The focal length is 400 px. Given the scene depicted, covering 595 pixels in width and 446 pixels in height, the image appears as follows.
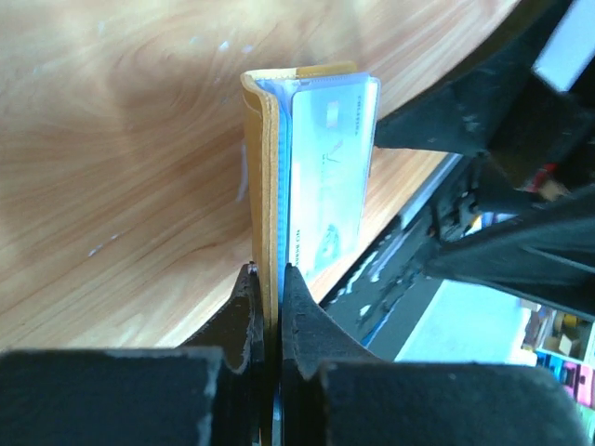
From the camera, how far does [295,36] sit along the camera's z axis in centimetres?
21.4

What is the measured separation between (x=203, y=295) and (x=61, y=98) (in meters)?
0.103

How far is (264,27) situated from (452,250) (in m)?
0.137

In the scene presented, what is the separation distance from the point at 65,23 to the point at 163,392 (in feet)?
0.471

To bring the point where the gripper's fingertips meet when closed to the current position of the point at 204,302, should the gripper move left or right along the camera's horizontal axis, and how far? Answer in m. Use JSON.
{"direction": "left", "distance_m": 0.036}

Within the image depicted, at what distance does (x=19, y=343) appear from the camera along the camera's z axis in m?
0.132

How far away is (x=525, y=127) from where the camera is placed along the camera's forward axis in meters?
0.218

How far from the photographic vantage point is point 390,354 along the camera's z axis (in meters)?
0.361

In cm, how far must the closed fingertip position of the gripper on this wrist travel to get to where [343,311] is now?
15.9

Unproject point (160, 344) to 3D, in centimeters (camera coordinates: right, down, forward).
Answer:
(-6.2, 5.4, 17.7)

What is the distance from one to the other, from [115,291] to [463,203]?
1.229 feet

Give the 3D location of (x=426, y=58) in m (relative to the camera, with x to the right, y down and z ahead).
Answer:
(0.105, -0.136, 0.335)

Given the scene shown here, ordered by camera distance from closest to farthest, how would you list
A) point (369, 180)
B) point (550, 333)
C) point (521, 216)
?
point (521, 216) < point (369, 180) < point (550, 333)

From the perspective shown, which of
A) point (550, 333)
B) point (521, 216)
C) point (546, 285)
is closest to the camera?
point (521, 216)

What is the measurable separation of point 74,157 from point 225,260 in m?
0.086

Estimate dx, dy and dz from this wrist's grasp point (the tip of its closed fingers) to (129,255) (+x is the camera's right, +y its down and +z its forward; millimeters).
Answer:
(-59, -6, 10)

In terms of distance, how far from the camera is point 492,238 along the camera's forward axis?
15.3cm

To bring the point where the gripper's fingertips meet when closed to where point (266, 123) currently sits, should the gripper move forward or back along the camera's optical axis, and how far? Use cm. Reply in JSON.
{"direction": "back", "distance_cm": 4.8}

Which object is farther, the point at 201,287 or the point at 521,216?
the point at 201,287

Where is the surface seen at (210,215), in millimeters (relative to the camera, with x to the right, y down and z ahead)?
(-41, -4, 188)

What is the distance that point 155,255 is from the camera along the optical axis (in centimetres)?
16.8

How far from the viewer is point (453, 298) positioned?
0.473 m

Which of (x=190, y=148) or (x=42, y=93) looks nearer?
(x=42, y=93)

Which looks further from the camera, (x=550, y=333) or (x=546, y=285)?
(x=550, y=333)

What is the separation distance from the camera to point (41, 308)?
13.6 cm

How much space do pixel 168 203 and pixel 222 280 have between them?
50 millimetres

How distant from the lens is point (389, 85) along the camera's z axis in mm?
296
